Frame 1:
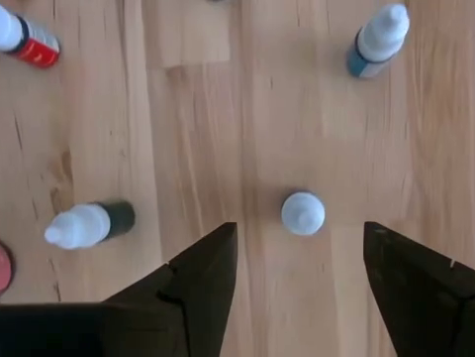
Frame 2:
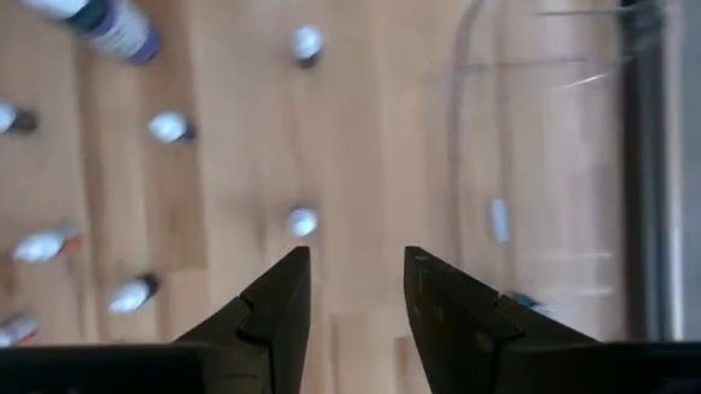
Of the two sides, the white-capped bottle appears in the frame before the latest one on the right.
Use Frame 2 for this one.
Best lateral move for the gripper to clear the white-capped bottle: right.
